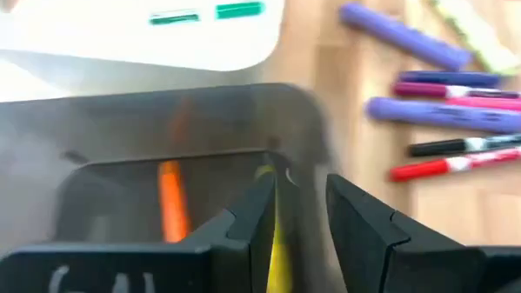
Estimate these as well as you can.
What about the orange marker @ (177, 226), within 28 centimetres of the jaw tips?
yes
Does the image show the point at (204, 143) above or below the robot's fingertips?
above
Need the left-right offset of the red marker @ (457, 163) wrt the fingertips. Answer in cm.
12.4 centimetres right
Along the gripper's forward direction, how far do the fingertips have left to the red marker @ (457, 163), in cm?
roughly 9.7 centimetres
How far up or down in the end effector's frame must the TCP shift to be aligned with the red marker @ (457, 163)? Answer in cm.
3.5 centimetres down
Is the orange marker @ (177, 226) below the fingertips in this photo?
yes
